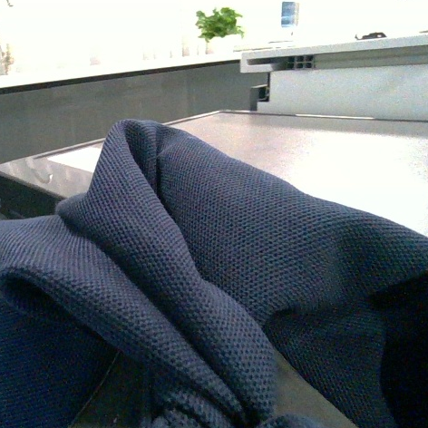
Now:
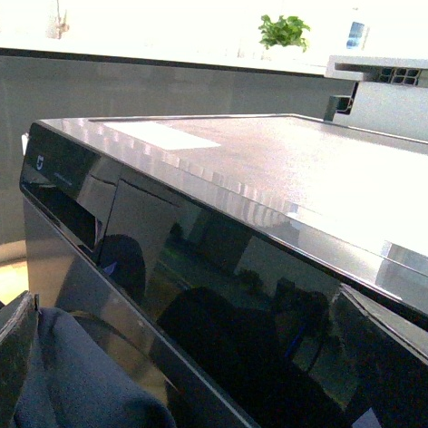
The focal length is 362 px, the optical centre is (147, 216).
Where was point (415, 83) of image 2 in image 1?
[313, 67]
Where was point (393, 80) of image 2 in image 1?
[295, 66]
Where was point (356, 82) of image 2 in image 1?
[268, 72]
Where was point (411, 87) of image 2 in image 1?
[311, 70]
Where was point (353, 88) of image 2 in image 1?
[266, 78]
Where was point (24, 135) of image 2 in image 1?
out of view
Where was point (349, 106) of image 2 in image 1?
[267, 94]
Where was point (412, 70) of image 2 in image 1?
[307, 56]
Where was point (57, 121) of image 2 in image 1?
[5, 164]
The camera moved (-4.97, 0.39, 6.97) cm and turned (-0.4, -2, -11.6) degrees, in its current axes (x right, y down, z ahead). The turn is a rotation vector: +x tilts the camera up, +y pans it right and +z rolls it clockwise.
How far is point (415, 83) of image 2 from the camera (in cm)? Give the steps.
Match in image 1: (313, 67)
Lens distortion: small
With the camera's turn undone = (313, 67) rotated by (0.4, 2, 11.6) degrees = (357, 100)
Disparity in x = 357 − 415 = -58 px
Pixels from centre = 357 − 147 = 210 px
Depth = (focal length × move right − pixels from centre × move ahead) / disparity = (362 × (-4.97) − 210 × 6.97) / (-58) = (-1799.14 − 1463.7) / (-58) = -3262.84 / (-58) = 56.3 cm
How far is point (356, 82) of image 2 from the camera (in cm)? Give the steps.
Match in image 1: (268, 72)
Lens distortion: small
With the camera's turn undone = (268, 72) rotated by (0.4, 2, 11.6) degrees = (310, 96)
Disparity in x = 310 − 356 = -46 px
Pixels from centre = 310 − 147 = 163 px
Depth = (focal length × move right − pixels from centre × move ahead) / disparity = (362 × (-4.97) − 163 × 6.97) / (-46) = (-1799.14 − 1136.11) / (-46) = -2935.25 / (-46) = 63.8 cm
